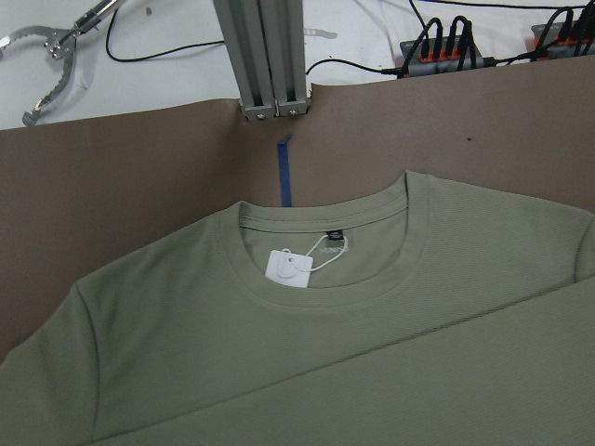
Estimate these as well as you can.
vertically in the picture, does the cloth located at (174, 346) go down or up to reach the ribbed neckline located at (407, 194)? -> Up.
Without touching the camera, which way should the ribbed neckline located at (407, 194) be moved sideways so that it's centred horizontally in the frame? -> Left.
right or left: where does the ribbed neckline located at (407, 194) have to go to get to the cloth located at (174, 346)? -> Left.
What 3D move in camera directions (left/right, up/down, forward/back) takes the white tag located at (282, 271) to the position of the ribbed neckline located at (407, 194)? -> Right 120 mm, then up 72 mm, then forward 12 mm.
Does the white tag located at (282, 271) measure over 20 mm across? -> Yes.
